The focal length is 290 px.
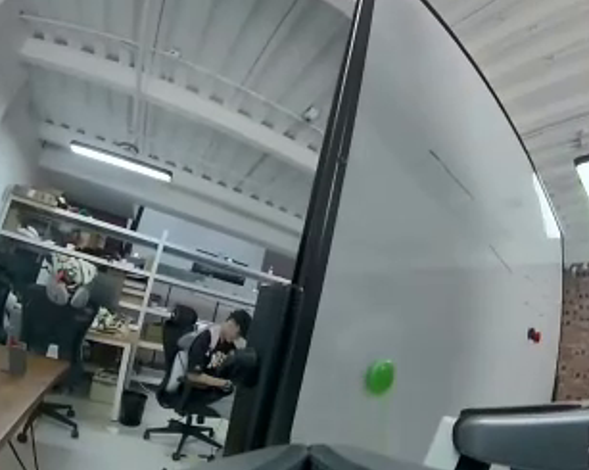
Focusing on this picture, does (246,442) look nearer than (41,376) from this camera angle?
Yes

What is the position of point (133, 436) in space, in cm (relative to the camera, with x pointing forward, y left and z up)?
(187.1, 139.2, -161.9)

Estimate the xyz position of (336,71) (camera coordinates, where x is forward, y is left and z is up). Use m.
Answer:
(2.135, -0.307, 1.254)

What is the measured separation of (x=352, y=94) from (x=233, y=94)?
2.65 meters

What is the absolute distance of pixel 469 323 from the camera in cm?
34.4

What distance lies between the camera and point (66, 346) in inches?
64.28

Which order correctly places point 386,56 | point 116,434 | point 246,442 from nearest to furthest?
point 246,442 → point 386,56 → point 116,434

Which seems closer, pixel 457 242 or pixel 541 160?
pixel 457 242

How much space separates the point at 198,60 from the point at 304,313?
266.8 cm

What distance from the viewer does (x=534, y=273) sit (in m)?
0.60

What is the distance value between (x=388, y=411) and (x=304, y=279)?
15.9 cm

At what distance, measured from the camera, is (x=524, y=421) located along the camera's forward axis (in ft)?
0.34

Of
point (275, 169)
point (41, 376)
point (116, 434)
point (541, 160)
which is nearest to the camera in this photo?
point (41, 376)

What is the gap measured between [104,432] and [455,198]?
9.111 ft

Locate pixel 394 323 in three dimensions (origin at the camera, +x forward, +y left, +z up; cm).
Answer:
(25.3, -9.4, -8.1)

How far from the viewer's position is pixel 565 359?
2.37 meters

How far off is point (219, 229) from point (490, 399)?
14.464ft

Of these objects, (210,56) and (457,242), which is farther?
(210,56)

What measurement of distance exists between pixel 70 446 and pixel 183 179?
137.61 inches

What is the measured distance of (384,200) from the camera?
272 millimetres

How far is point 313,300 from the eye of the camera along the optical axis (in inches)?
8.04

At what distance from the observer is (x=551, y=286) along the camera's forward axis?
0.75 m

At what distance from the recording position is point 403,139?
31.1 centimetres
